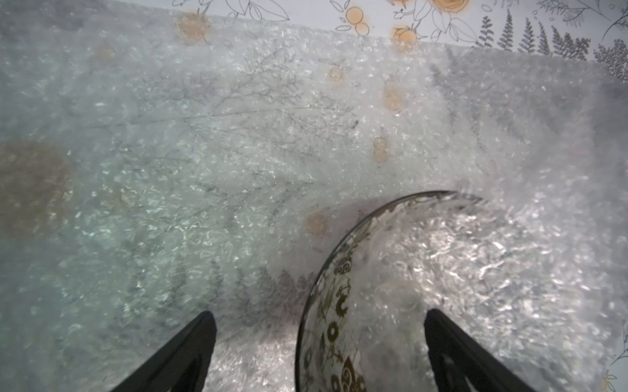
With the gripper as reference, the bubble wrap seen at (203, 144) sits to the left.
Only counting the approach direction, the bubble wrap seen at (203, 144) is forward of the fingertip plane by 6 centimeters.
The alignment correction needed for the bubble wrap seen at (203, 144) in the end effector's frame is 7 centimeters to the left and 5 centimeters up.
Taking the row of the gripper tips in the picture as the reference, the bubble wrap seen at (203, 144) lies above it.
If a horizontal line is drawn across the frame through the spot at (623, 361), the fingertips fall above it.
